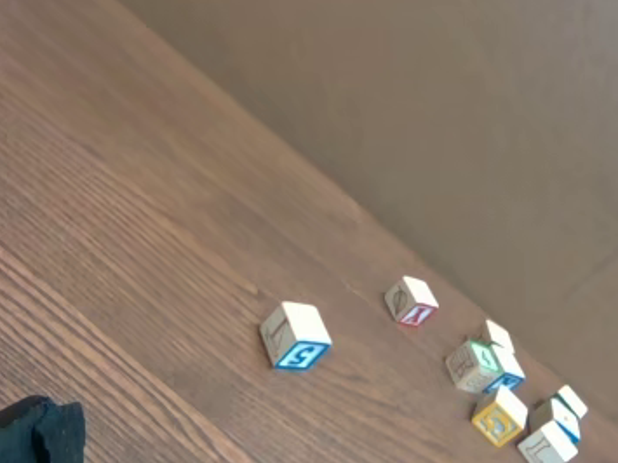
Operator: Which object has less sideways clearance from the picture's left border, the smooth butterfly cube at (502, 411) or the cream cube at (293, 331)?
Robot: the cream cube
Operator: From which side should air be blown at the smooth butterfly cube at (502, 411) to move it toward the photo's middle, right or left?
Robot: right
